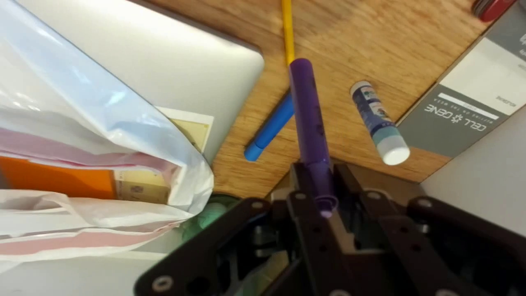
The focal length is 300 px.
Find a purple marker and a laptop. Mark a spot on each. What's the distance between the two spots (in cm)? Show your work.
Purple marker: at (309, 122), depth ≈ 17.9 cm
Laptop: at (192, 69), depth ≈ 25.8 cm
Difference across the image ≈ 10.3 cm
Depth difference = 25.8 − 17.9 = 7.9 cm
Straight-line distance = √(difference across the image² + depth difference²) = √(10.3² + 7.9²) = 13.0 cm
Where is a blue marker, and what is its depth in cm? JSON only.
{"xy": [280, 117], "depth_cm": 31.3}
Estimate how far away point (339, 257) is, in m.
0.084
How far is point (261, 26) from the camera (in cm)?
25.3
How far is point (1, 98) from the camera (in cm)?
24.1
